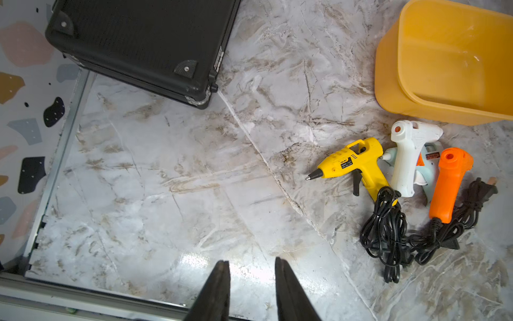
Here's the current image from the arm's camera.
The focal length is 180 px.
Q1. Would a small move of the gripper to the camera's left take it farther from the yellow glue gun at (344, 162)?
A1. yes

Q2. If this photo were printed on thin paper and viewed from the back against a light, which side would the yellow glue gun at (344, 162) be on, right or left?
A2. left

